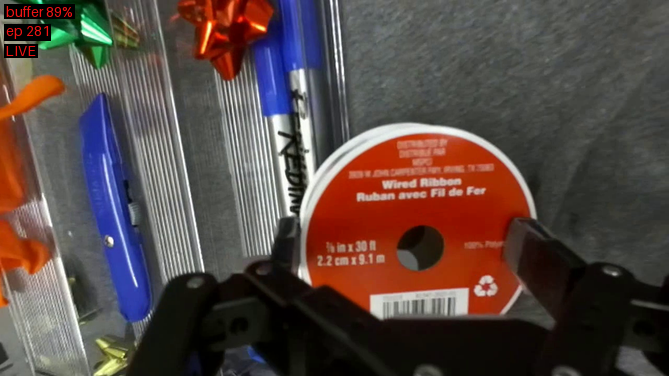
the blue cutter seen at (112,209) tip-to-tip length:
13.3cm
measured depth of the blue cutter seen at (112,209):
22.2cm
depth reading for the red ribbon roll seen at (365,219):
15.4cm
